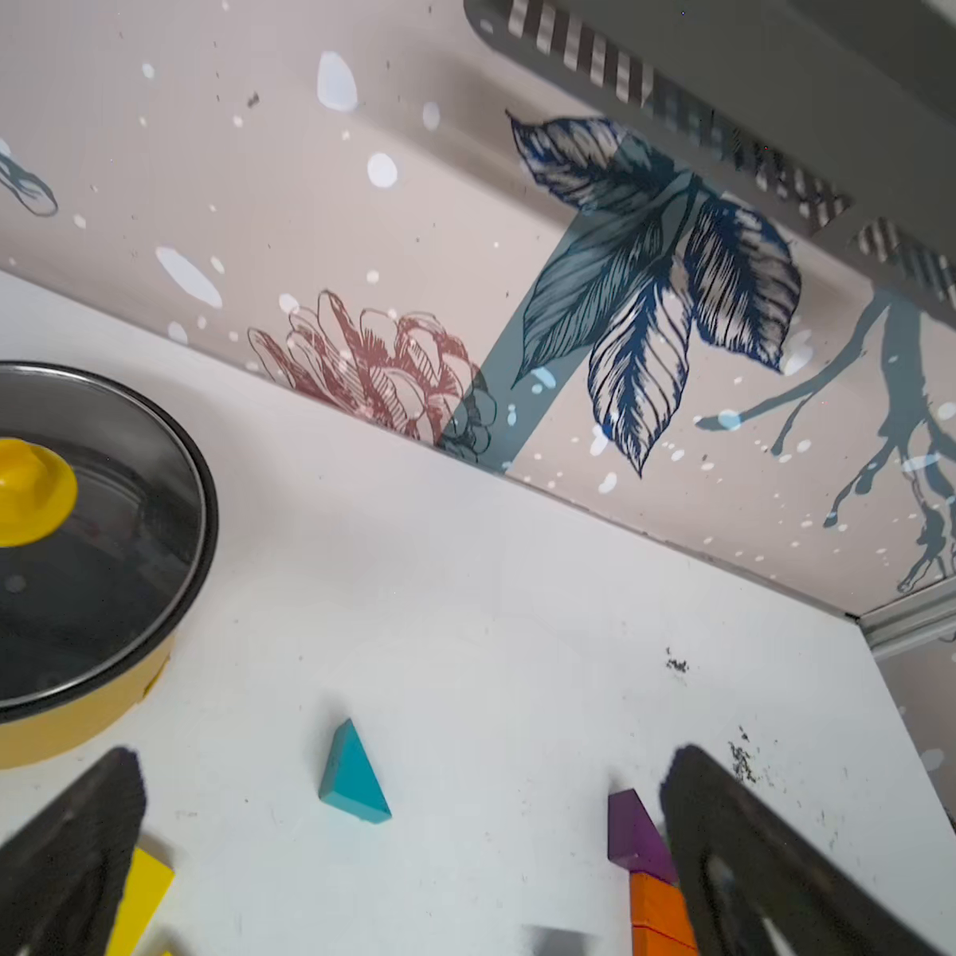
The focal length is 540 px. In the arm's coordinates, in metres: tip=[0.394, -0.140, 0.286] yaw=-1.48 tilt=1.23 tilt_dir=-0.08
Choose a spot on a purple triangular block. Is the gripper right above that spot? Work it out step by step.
Purple triangular block: at (635, 844)
Spot straight below the gripper: (185, 903)
Offset right in the picture ~ 0.287 m
Offset up in the picture ~ 0.036 m
Picture right, in the arm's axes = (cos(yaw), sin(yaw)) = (cos(-1.48), sin(-1.48)) = (0.091, -0.996)
Picture up, in the arm's axes = (-sin(yaw), cos(yaw)) = (0.996, 0.091)
Move = offset right * picture right + offset up * picture up = 0.287 * (0.091, -0.996) + 0.036 * (0.996, 0.091) = (0.062, -0.283) m
Target = tip + move = (0.394, -0.140) + (0.062, -0.283) = (0.456, -0.423) m
Length of the move = sqrt(0.062**2 + (-0.283)**2) = 0.290 m
Lined up (within 0.02 m)? 0.290 >= 0.02, so no
